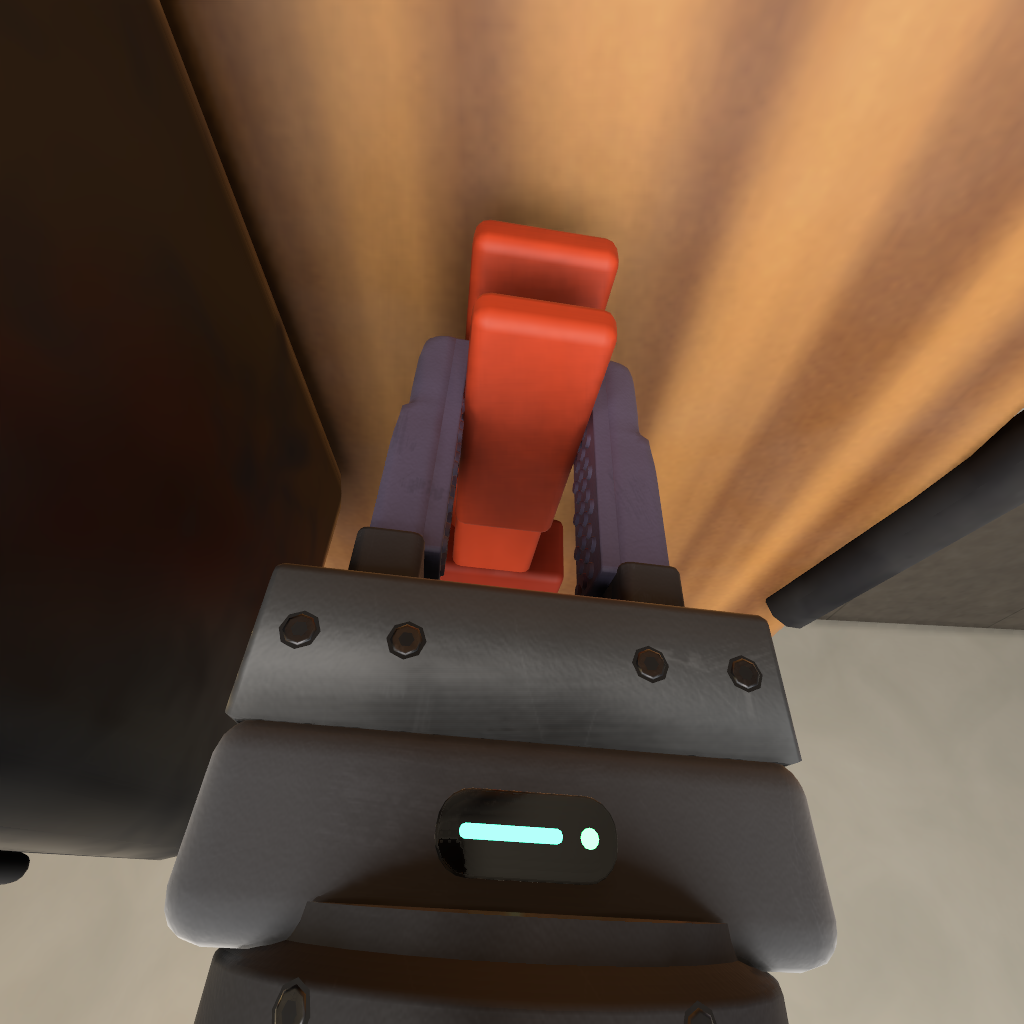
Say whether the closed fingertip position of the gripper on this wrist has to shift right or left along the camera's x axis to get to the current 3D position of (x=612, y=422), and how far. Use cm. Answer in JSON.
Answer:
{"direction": "right", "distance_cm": 1.7}

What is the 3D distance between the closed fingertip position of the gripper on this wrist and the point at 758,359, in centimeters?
7.8

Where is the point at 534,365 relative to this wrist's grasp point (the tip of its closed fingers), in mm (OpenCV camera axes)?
(1, 6, -30)

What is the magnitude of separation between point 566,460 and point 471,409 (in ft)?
0.081

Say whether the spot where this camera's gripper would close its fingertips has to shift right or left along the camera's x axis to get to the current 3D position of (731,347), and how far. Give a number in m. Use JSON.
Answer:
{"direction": "right", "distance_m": 0.061}

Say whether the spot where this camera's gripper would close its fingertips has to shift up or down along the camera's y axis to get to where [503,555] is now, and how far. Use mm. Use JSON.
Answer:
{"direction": "down", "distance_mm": 46}

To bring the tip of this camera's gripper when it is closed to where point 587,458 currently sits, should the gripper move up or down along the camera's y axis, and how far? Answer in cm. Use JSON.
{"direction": "down", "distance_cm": 2.1}

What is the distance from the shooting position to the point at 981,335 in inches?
5.84

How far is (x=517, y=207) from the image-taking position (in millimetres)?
126

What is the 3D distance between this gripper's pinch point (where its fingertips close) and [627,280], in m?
0.042

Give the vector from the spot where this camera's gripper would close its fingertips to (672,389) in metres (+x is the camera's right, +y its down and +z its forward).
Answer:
(0.048, -0.007, 0.043)

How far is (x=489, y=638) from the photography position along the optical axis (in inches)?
2.68

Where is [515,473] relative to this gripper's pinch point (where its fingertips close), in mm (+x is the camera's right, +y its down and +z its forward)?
(-2, 23, -4)

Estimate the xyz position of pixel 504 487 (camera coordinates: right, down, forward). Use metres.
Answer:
(-0.002, -0.006, 0.126)

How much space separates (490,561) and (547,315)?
0.313 ft

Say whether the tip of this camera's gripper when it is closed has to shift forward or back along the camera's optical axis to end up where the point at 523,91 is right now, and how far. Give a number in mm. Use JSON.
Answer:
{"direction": "back", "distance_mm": 19}

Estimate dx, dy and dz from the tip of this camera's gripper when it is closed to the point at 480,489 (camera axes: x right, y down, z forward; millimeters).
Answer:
(-11, 27, 1)

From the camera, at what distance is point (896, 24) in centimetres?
9.7

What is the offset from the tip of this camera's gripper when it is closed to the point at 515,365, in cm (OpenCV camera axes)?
(-0.2, 0.6, -3.0)

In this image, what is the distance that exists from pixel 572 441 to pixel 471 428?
0.021 meters
